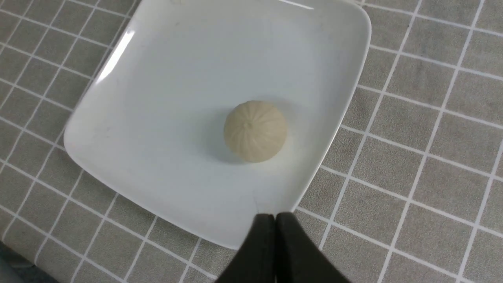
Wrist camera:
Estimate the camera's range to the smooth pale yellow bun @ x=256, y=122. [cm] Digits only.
28.1

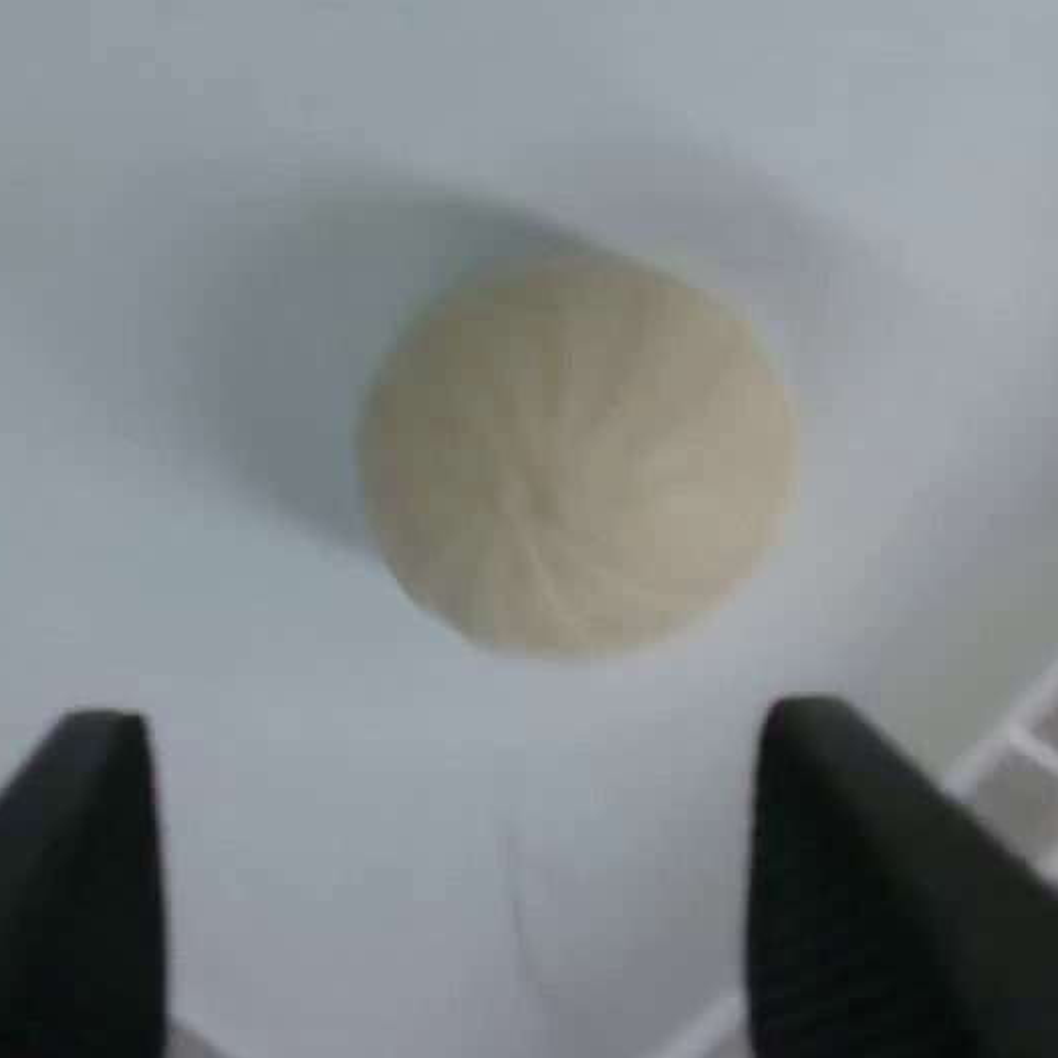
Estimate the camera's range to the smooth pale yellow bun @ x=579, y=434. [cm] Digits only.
20.7

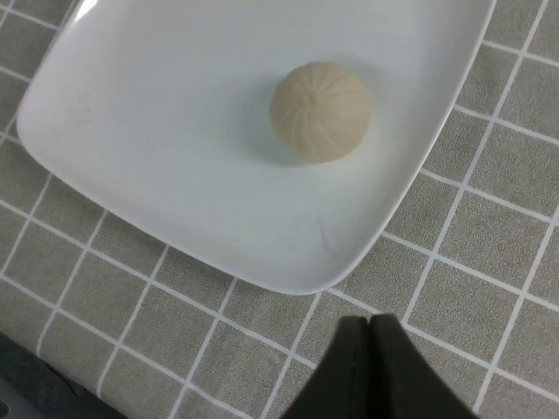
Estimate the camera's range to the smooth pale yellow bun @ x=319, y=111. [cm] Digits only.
26.3

